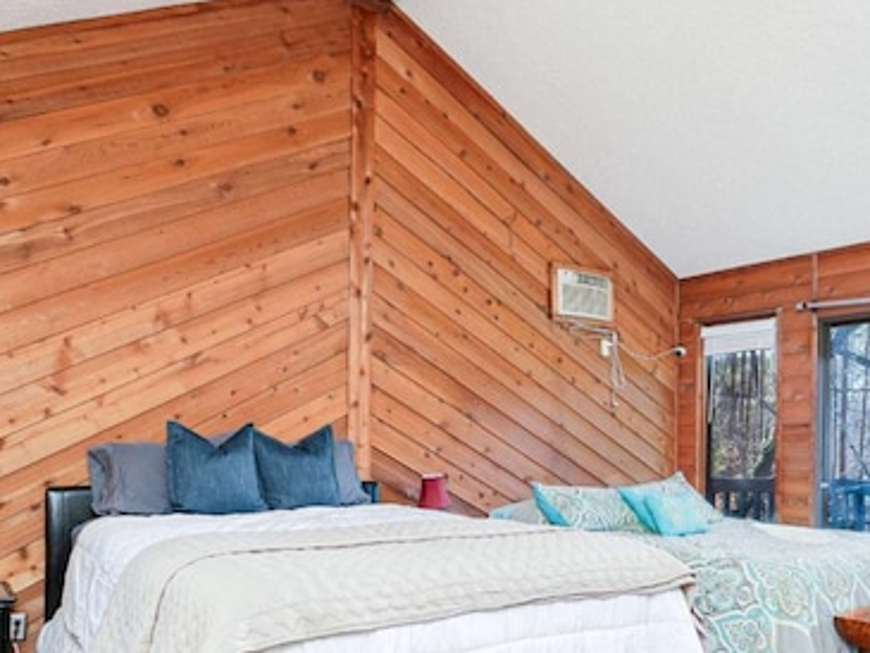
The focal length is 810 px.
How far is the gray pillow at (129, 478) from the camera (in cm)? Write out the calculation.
Endpoints: (88, 477), (168, 477)
True size ≈ 31.8 cm
Size in pixels = 168 − 88 = 80 px
Distance from the camera = focal length × true size / size in pixels = 810 × 31.8 / 80 = 322.0 cm
